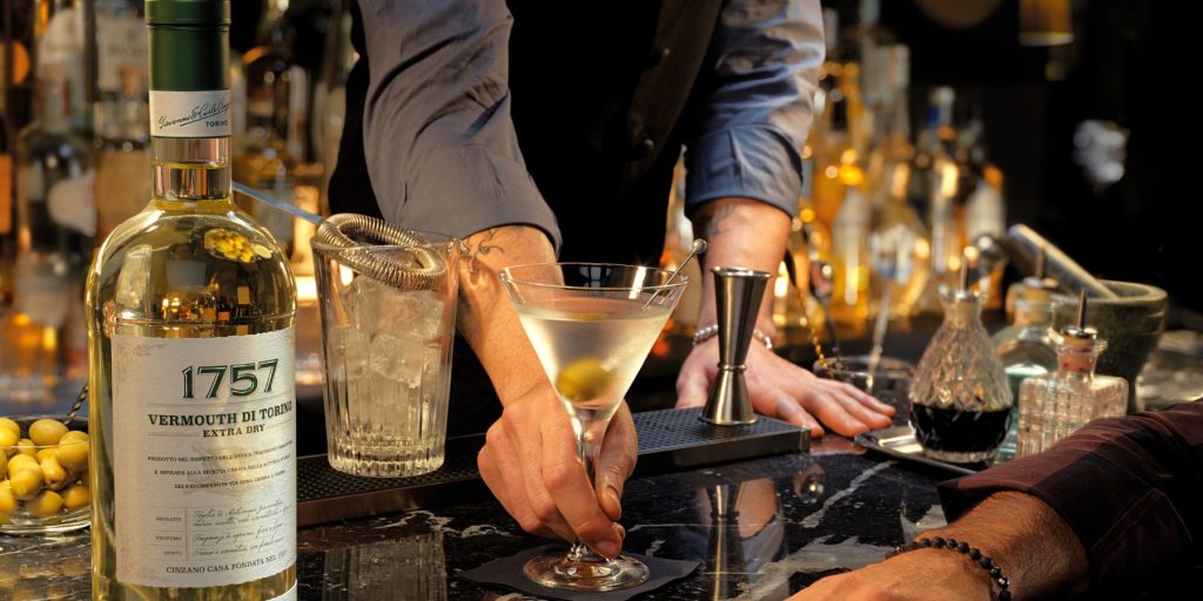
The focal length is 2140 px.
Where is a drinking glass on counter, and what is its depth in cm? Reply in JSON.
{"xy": [388, 352], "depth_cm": 130.2}
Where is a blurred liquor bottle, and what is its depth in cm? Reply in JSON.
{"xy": [52, 237], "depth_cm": 222.1}
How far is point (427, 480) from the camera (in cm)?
128.6
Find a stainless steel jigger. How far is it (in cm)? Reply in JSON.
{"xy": [734, 343], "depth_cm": 148.1}
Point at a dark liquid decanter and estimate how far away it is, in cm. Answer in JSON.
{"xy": [960, 385], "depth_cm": 141.9}
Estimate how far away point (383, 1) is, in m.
1.45
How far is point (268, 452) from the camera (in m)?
1.03
